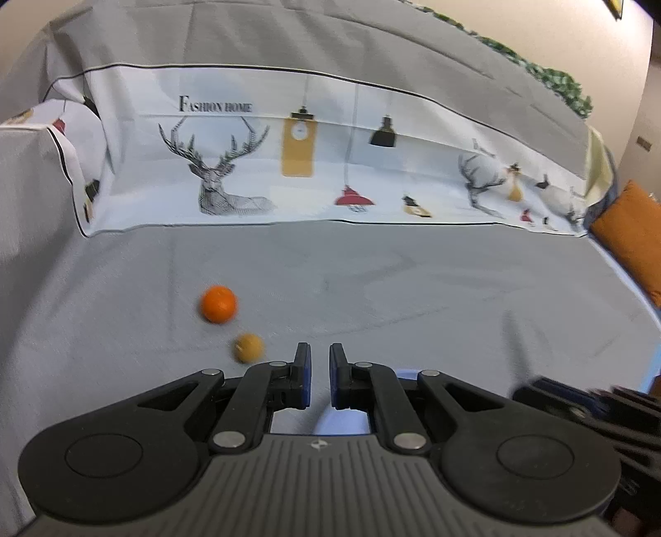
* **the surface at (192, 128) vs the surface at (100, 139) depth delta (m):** 0.083
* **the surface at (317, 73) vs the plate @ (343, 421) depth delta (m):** 0.224
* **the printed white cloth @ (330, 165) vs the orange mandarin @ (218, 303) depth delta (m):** 0.273
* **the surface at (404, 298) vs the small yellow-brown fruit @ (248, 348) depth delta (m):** 0.125
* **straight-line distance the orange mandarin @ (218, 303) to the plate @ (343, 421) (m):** 0.161
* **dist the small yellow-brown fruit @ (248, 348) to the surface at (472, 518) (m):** 0.251
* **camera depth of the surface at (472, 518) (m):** 0.036
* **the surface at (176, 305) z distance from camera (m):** 0.299
